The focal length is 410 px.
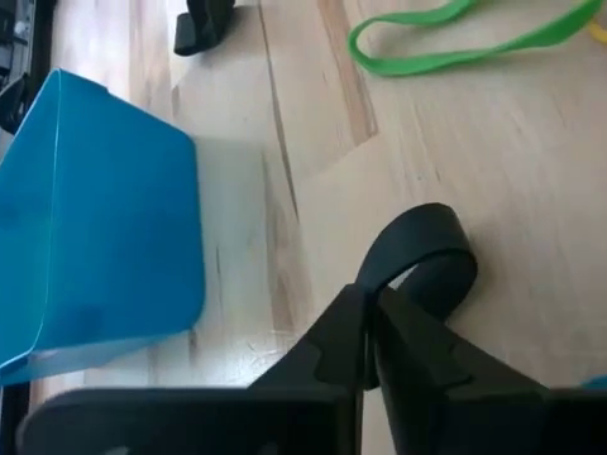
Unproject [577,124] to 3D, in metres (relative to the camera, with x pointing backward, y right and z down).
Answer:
(-0.094, 0.066, -0.025)

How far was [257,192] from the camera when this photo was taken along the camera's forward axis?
7.17 inches

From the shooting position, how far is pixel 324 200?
0.497 feet

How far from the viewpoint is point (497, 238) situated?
10.4cm

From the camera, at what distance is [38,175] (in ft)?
0.86

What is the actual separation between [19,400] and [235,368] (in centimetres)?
31.2

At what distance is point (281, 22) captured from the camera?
7.41 inches

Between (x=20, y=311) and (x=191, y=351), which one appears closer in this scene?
(x=191, y=351)

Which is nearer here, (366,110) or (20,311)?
(366,110)

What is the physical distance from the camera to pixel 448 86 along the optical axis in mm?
121

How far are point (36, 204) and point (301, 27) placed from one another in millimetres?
231

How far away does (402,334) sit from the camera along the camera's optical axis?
7.5 cm

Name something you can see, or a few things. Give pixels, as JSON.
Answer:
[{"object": "small black band", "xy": [428, 250]}]

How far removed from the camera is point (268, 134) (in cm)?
18.2

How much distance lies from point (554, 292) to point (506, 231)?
1.9 cm

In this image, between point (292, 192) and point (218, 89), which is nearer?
point (292, 192)

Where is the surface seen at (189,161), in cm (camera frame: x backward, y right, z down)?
(-22.1, -6.0, -3.5)

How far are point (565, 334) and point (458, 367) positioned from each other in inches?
1.79
